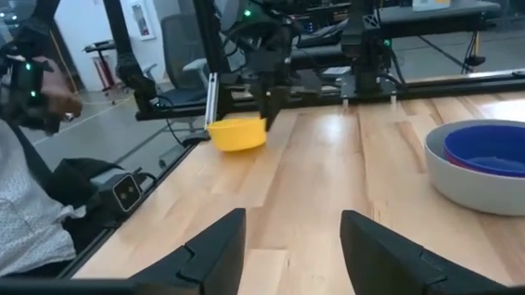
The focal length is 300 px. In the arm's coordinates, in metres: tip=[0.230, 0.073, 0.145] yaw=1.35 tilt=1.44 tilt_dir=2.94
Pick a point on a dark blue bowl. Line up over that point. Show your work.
Dark blue bowl: pixel (505, 150)
Where the gripper would land: below the picture
Error right in the picture ~ 0.268 m
Error up in the picture ~ 0.259 m
Picture right, in the arm's axes = (cos(yaw), sin(yaw)) = (cos(1.35), sin(1.35)) = (0.219, 0.976)
Picture up, in the arm's axes = (-sin(yaw), cos(yaw)) = (-0.976, 0.219)
Move = error right * picture right + error up * picture up = 0.268 * (0.219, 0.976) + 0.259 * (-0.976, 0.219) = (-0.194, 0.318) m
Goal = tip + move = (0.230, 0.073) + (-0.194, 0.318) = (0.036, 0.391) m
Length of the move = sqrt((-0.194)**2 + 0.318**2) = 0.373 m
Lined up already (within 0.02 m)? 0.373 >= 0.02, so no
